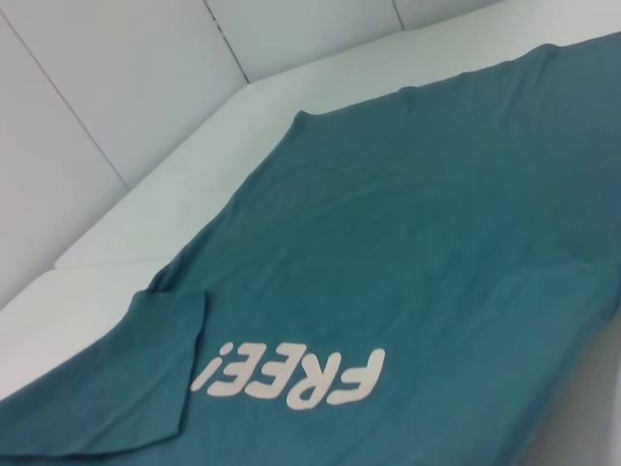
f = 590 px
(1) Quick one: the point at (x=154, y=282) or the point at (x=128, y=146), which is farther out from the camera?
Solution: point at (x=128, y=146)
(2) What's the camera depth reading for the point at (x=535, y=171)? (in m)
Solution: 0.509
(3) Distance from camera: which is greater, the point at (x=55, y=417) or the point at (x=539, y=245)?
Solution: point at (x=55, y=417)
